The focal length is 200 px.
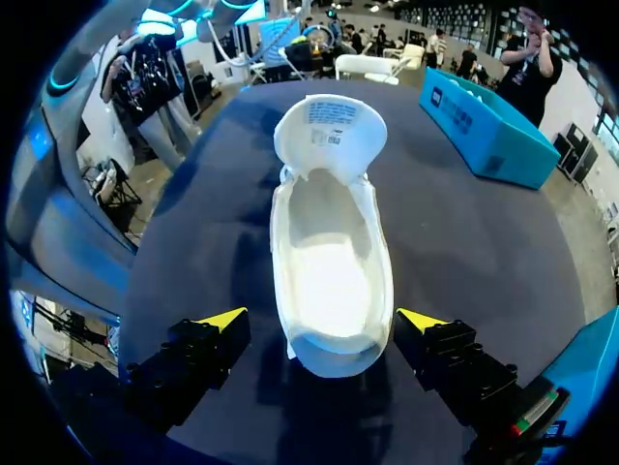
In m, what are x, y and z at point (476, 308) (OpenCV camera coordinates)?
(0.196, 0.090, 0.194)

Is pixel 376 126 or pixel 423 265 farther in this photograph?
pixel 423 265

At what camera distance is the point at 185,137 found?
3.571 ft

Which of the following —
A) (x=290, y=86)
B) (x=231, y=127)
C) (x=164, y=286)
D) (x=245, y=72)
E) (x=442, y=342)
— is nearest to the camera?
(x=442, y=342)

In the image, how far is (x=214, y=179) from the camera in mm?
322

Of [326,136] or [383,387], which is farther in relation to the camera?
[383,387]

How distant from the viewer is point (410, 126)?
0.410m

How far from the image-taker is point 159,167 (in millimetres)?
1699

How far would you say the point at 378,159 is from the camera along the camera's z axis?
0.336 meters

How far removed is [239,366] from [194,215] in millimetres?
235

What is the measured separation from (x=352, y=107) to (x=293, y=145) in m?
0.051

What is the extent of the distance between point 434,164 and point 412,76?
10.355ft

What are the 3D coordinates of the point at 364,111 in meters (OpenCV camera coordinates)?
(0.026, -0.079, 0.108)

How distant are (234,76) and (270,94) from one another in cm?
394.9

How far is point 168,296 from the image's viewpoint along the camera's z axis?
0.692 feet

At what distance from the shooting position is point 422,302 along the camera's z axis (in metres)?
0.206

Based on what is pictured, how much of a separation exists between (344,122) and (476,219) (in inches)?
11.03

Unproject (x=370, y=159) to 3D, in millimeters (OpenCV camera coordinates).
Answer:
(35, -58, 139)

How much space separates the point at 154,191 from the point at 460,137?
2316 mm

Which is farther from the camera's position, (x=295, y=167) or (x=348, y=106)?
(x=295, y=167)

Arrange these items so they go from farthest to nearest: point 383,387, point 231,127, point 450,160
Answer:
point 231,127, point 450,160, point 383,387

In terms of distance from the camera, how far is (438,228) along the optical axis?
0.846ft

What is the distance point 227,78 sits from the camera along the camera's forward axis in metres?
2.908
